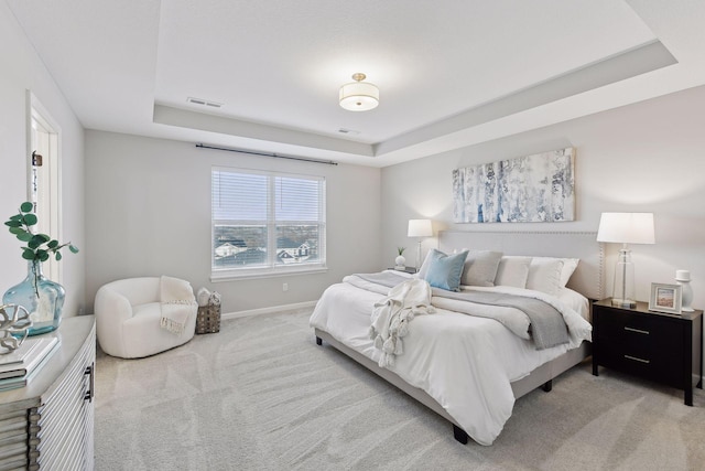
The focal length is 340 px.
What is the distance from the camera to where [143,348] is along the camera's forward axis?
3.32 metres

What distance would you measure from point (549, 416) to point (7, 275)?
10.9 ft

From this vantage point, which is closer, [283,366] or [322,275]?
[283,366]

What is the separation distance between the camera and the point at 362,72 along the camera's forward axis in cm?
289

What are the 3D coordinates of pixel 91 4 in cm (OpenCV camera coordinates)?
(-136, -120, 175)

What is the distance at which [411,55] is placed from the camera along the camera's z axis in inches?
103

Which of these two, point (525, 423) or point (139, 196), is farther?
point (139, 196)

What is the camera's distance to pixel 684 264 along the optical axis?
281 cm

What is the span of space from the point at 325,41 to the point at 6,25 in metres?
1.75

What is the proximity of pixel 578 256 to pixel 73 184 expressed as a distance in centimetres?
506

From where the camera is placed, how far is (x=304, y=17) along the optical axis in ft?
7.01

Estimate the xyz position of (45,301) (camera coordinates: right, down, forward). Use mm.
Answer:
(-1293, 279, 1417)

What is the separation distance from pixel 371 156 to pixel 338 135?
74 centimetres

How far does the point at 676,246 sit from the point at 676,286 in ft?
1.36

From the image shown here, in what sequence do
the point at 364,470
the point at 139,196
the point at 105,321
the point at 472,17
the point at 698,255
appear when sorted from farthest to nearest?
the point at 139,196, the point at 105,321, the point at 698,255, the point at 472,17, the point at 364,470

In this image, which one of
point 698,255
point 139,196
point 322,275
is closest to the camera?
point 698,255

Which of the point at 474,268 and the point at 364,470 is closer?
the point at 364,470

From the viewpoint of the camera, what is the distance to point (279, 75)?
294cm

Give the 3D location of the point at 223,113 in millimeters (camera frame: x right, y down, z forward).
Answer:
(-1493, -1411, 3879)

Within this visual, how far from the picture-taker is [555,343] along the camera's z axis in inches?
95.9

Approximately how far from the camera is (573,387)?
8.98 feet

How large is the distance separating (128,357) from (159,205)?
184 cm

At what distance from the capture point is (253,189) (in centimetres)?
490
